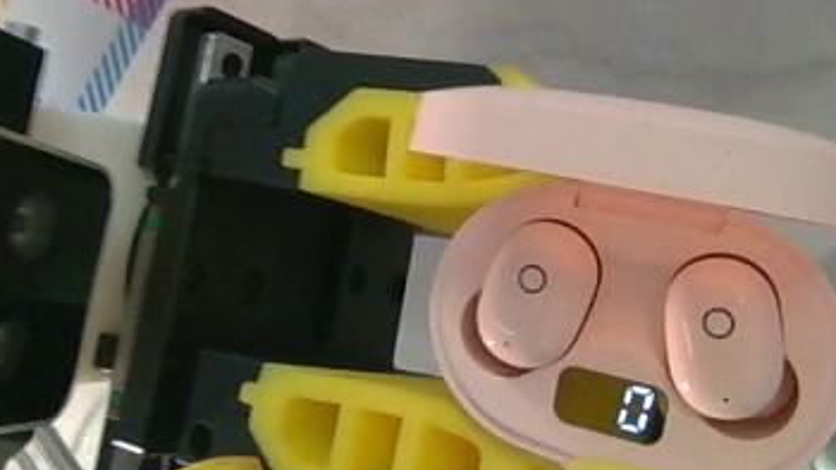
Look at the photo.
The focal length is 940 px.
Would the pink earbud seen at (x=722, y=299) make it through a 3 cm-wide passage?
Yes.
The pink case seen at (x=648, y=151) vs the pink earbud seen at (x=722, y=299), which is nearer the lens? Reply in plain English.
That would be the pink case.
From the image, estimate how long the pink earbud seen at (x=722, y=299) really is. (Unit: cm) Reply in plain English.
Best guess, 2.1 cm.
